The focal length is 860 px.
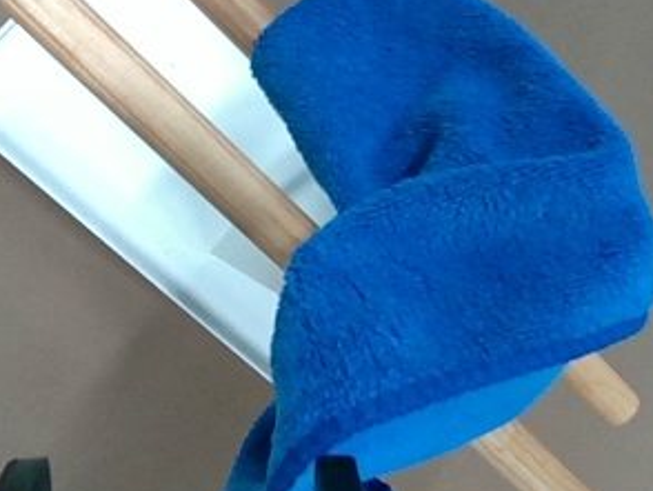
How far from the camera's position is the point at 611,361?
433 millimetres

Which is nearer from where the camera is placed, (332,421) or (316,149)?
(332,421)

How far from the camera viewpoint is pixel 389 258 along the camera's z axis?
18.2cm

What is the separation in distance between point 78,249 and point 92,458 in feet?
0.276

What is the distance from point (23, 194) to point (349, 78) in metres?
0.153

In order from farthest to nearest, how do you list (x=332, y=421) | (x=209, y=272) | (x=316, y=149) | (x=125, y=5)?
(x=209, y=272), (x=125, y=5), (x=316, y=149), (x=332, y=421)

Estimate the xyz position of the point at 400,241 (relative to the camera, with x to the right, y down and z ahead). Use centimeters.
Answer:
(1.5, -0.1, 18.4)

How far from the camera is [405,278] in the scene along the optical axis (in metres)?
0.181

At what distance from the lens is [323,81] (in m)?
0.229

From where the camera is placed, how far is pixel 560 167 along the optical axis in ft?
0.652

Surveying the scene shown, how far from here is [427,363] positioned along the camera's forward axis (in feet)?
0.575

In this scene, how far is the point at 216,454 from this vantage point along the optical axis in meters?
0.362

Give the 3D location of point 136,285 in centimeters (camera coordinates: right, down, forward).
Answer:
(-7.6, 1.6, 34.0)

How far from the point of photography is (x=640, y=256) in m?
0.198

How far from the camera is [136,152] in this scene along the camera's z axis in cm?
33.1

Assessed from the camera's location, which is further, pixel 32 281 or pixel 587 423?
pixel 587 423

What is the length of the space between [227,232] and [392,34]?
135mm

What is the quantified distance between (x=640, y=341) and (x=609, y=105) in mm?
116

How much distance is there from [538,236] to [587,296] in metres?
0.016

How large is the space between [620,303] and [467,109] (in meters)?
0.061

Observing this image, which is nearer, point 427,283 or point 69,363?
point 427,283

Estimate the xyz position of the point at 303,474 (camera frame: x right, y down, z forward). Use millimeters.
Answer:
(-5, 47, 181)

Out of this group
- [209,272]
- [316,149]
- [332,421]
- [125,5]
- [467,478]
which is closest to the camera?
[332,421]
